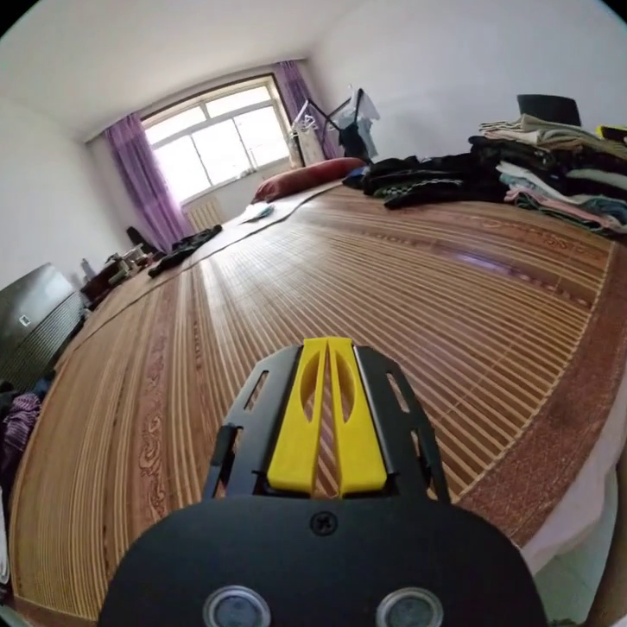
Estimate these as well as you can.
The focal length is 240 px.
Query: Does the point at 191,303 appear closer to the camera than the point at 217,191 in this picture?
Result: Yes
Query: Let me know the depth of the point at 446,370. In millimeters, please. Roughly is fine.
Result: 226 mm
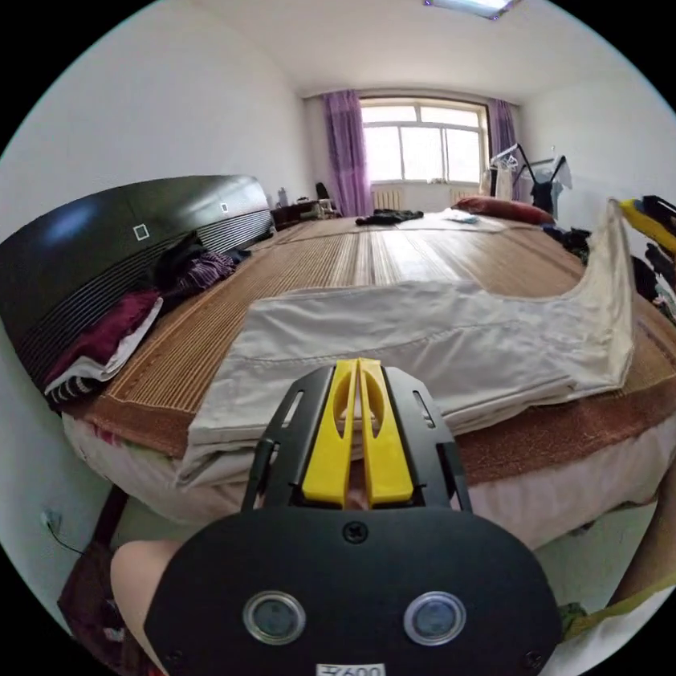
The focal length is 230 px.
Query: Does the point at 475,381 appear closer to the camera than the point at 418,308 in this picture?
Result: Yes
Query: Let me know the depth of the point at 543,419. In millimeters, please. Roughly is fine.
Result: 188 mm
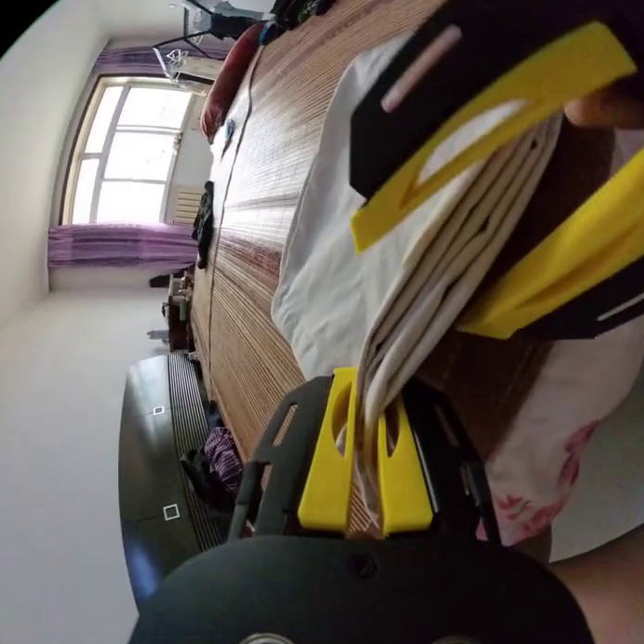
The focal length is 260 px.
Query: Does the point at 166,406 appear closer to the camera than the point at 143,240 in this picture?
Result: Yes
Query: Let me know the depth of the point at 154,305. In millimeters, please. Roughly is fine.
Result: 3600 mm
